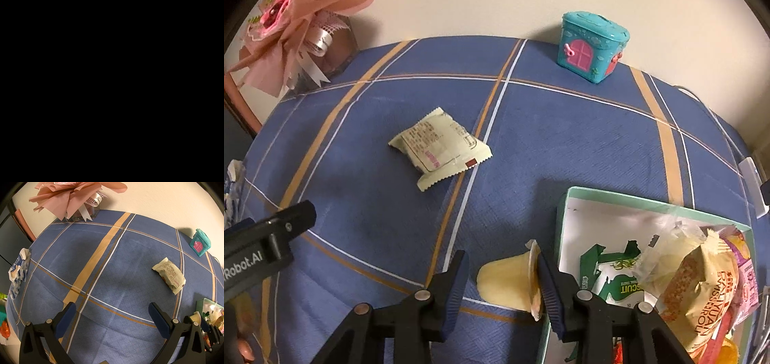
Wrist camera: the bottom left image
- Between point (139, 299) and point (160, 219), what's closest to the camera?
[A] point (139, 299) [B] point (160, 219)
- [A] point (139, 299)
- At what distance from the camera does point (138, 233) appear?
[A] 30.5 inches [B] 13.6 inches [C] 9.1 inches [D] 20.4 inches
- [C] 9.1 inches
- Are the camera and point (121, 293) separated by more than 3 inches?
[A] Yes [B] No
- [A] Yes
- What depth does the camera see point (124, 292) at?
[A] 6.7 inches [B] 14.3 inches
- [A] 6.7 inches
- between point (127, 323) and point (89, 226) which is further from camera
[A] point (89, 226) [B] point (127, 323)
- [A] point (89, 226)
